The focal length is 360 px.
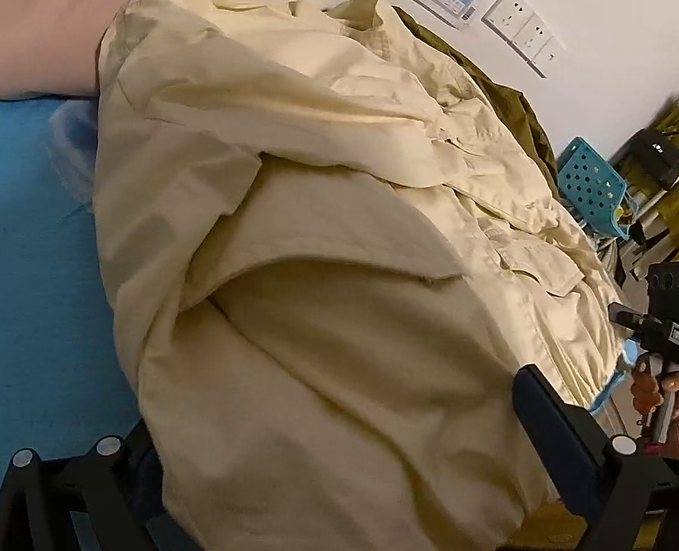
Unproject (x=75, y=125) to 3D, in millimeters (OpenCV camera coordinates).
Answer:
(-127, -70, 124)

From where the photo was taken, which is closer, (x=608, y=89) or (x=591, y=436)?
(x=591, y=436)

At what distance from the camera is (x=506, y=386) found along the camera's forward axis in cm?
9.5

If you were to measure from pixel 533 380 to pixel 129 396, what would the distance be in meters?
0.115

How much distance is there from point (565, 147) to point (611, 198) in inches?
7.74

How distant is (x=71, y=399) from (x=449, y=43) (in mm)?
617

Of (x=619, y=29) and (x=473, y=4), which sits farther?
(x=619, y=29)

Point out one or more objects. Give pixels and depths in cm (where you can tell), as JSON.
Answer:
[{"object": "large cream jacket", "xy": [317, 231]}, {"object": "blue perforated basket", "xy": [592, 184], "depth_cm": 78.0}, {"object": "pink pillow", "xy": [3, 33]}]

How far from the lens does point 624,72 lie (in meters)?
0.600

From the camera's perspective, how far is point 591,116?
0.725 meters

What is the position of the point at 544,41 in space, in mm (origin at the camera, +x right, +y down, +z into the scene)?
(381, -449, 487)

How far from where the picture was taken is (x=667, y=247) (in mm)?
846

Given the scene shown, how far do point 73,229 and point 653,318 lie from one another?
490 mm

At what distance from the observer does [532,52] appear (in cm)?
50.6

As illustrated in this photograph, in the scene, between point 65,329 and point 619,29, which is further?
point 619,29

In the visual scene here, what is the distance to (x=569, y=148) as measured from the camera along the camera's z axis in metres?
0.818

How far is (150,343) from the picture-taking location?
78 mm

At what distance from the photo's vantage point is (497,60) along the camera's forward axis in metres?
0.513
